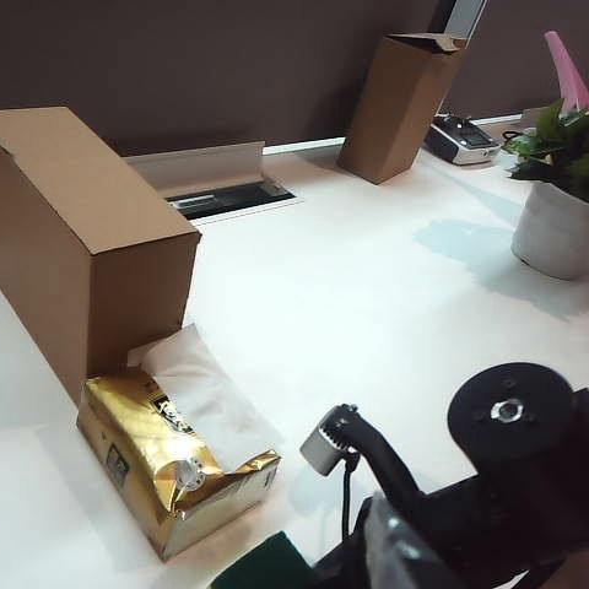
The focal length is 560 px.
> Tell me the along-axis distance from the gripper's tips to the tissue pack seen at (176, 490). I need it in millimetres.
201mm.
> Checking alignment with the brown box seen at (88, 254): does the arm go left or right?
I'd say left.
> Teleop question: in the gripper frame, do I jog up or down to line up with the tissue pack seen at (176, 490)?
It's down in the gripper's frame.
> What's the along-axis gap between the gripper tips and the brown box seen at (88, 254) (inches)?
10.9in in the pointing direction.
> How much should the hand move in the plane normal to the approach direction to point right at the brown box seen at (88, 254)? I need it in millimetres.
Move 86mm to the left and 78mm down.
